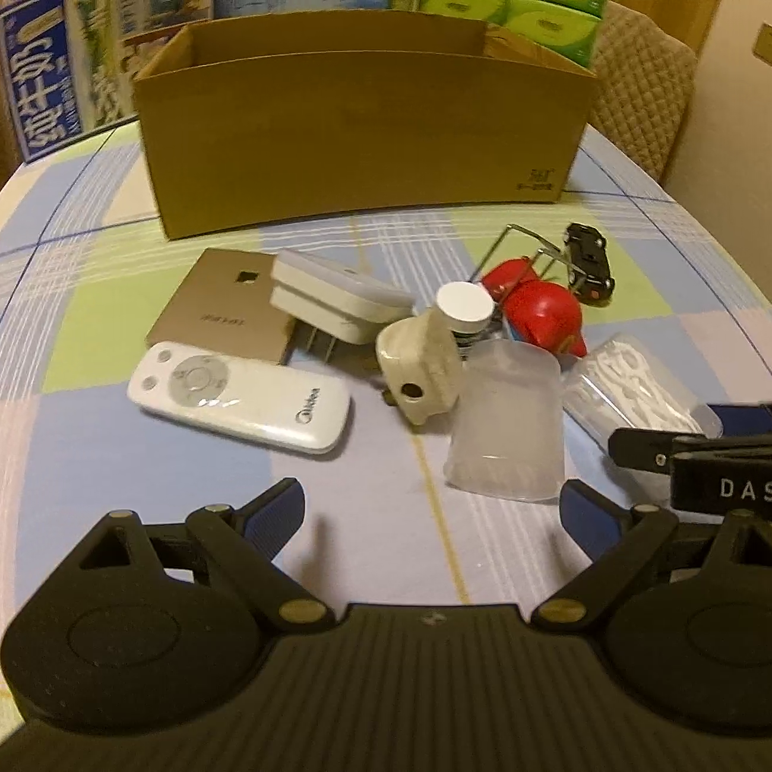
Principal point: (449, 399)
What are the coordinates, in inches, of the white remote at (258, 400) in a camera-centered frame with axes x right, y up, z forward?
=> (-3.2, -0.4, 7.7)
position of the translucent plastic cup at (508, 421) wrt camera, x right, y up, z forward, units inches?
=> (1.4, -0.9, 8.3)
